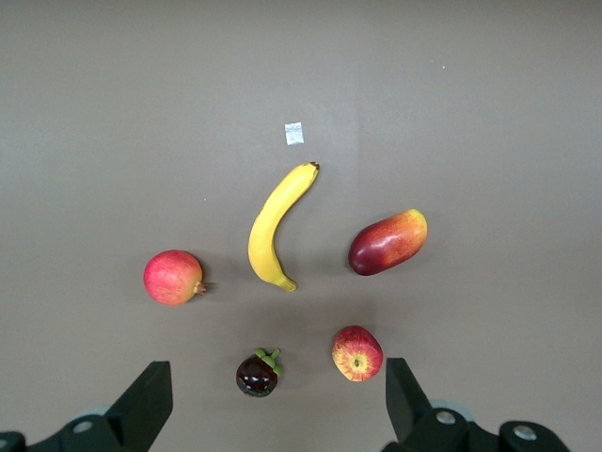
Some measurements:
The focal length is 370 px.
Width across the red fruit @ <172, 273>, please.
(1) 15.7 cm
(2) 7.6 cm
2
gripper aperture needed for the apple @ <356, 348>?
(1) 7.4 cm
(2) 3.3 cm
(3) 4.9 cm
1
